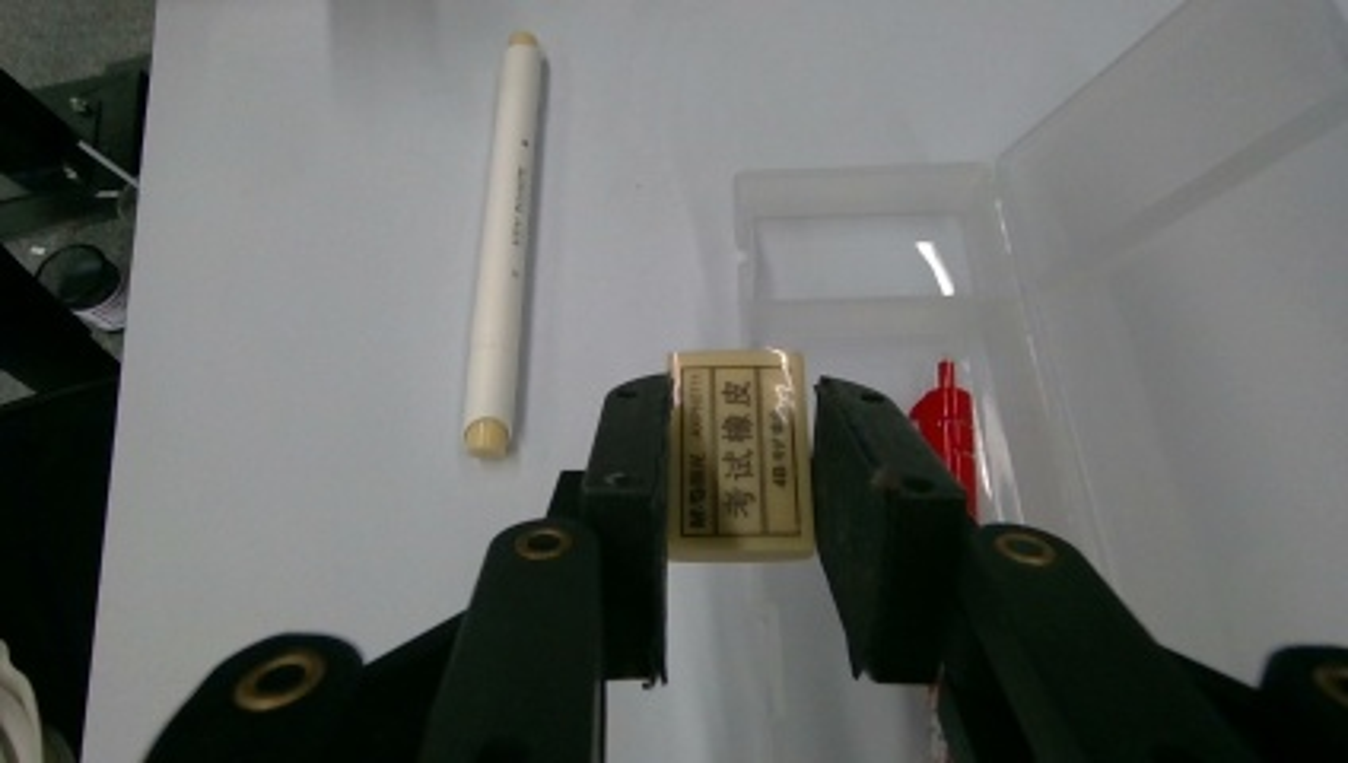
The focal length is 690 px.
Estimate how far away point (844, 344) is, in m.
0.192
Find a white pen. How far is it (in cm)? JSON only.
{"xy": [497, 303], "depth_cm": 19.0}
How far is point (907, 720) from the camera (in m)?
0.154
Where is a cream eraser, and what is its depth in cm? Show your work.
Position in the image: (742, 500)
Edges: (740, 351), (740, 561)
Size in pixels = 561 - 351 = 210 px
Physical size ~ 2.7 cm
Depth = focal length * physical size / size in pixels = 690 * 2.7 / 210 = 8.9 cm
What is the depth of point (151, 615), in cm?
17.3
